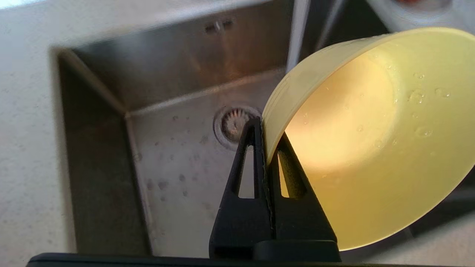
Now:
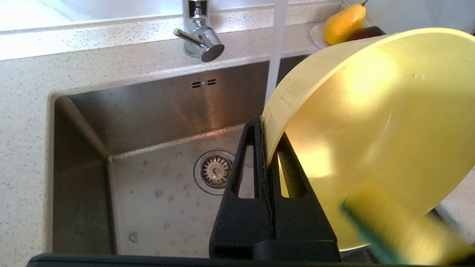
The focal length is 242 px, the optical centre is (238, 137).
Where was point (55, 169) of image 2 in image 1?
[66, 129]
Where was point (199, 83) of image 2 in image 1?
[213, 28]
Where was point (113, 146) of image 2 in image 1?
[128, 101]
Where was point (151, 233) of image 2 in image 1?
[174, 189]
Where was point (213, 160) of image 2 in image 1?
[234, 114]
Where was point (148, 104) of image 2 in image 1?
[158, 53]
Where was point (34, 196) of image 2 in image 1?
[47, 157]
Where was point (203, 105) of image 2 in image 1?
[220, 52]
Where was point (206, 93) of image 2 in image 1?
[223, 38]
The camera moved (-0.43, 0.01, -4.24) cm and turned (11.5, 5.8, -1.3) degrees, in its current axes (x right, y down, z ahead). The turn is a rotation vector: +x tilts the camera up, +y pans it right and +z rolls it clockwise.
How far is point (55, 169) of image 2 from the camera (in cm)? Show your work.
Match in image 1: (66, 129)
Lens distortion: small
Without the rotation = (66, 129) rotated by (-11.5, -5.8, 1.3) degrees = (23, 175)
Parallax in x = 23 − 55 = -32 px
Pixels from centre = 23 − 238 = -215 px
Depth = (focal length × move right − pixels from centre × move ahead) / parallax = (242 × (-0.43) − (-215) × (-4.24)) / (-32) = (-104.06 − 911.6) / (-32) = -1015.66 / (-32) = 31.7 cm
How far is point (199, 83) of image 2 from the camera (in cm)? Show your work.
Match in image 1: (213, 28)
Lens distortion: small
Without the rotation = (213, 28) rotated by (-11.5, -5.8, 1.3) degrees = (192, 80)
Parallax in x = 192 − 199 = -7 px, too small to triangulate
Depth by eye ≈ 46.1 cm
